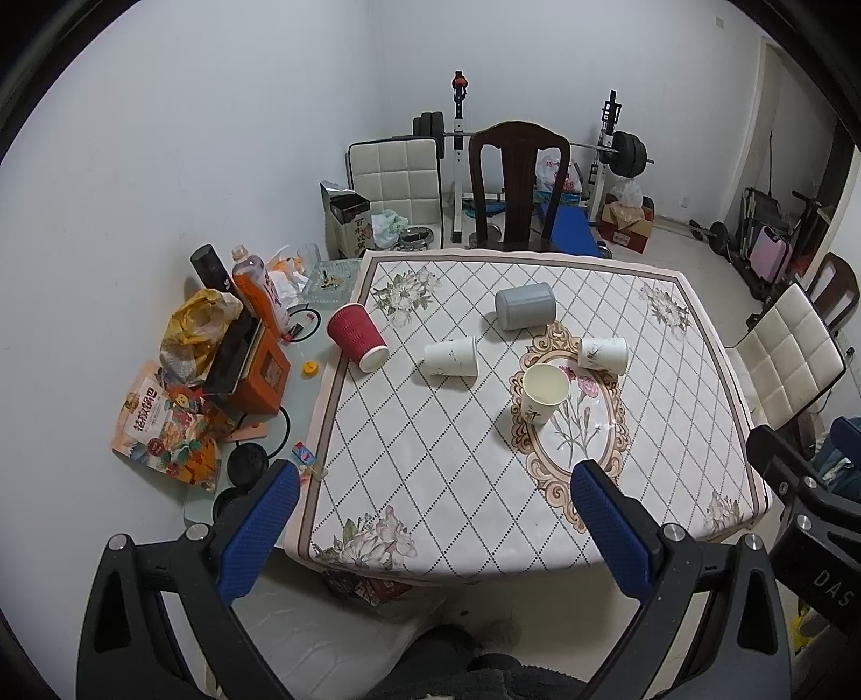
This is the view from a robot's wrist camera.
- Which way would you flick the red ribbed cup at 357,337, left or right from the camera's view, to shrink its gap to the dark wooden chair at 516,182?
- right
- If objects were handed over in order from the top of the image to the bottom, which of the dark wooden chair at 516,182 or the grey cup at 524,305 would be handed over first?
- the dark wooden chair
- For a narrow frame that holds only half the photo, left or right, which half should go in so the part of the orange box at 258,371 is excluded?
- right
